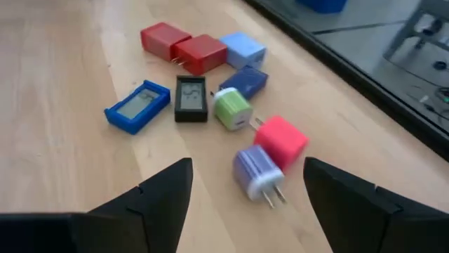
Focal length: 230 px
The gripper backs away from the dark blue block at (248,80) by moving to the left.
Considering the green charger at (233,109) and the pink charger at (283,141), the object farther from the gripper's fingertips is the green charger.
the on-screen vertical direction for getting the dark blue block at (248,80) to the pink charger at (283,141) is down
